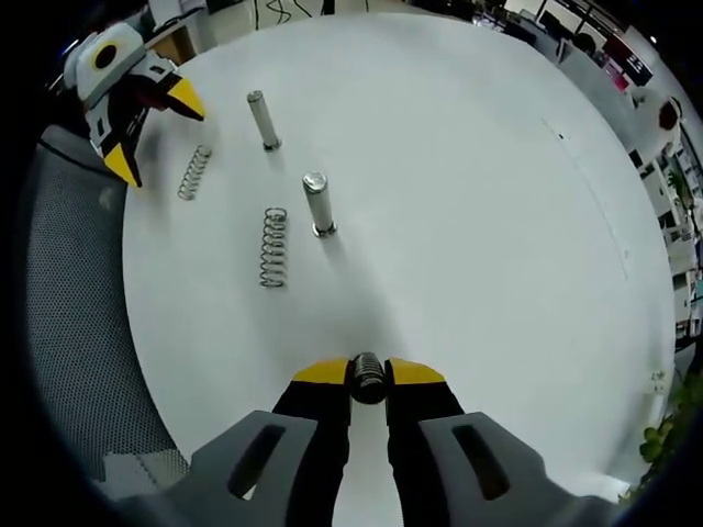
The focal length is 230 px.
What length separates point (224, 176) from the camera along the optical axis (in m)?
0.17

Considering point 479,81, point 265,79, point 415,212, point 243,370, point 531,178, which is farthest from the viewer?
point 479,81

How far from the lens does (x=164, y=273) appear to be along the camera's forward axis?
14.2 centimetres

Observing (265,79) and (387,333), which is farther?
(265,79)

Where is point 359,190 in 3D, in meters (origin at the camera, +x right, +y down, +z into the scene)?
(0.000, -0.052, 0.167)

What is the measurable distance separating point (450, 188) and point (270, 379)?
194 millimetres

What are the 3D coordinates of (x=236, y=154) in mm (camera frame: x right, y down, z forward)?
(-111, -97, 174)

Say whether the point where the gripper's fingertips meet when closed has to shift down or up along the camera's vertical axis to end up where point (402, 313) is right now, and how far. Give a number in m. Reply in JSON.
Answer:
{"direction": "up", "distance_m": 0.028}

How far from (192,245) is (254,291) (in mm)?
70

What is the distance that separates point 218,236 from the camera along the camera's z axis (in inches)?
6.00

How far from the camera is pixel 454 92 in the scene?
0.22 metres

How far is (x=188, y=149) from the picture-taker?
0.18 metres

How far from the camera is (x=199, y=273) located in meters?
0.14

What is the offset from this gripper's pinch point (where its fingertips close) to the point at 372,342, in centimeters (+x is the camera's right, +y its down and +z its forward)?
(0.4, -1.1, 1.3)

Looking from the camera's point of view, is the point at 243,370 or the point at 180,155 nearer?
the point at 243,370

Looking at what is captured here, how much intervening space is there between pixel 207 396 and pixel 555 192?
38.2 centimetres

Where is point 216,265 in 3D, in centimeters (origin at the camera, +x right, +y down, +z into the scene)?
(-10.4, 0.3, 14.7)

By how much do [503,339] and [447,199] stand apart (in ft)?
0.38

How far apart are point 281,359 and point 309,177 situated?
0.11 meters

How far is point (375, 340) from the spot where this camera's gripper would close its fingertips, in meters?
0.02

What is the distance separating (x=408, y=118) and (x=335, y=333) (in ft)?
0.67

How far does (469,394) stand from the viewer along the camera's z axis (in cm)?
13.0

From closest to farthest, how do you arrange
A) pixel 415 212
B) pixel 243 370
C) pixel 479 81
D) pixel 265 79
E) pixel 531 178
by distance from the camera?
pixel 243 370 → pixel 415 212 → pixel 531 178 → pixel 265 79 → pixel 479 81

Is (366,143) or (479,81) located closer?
(366,143)

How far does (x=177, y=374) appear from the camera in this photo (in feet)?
0.40

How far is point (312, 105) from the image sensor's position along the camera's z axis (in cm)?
19.3

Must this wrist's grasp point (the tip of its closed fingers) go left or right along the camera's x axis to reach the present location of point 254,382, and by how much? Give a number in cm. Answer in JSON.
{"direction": "left", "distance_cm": 7.3}
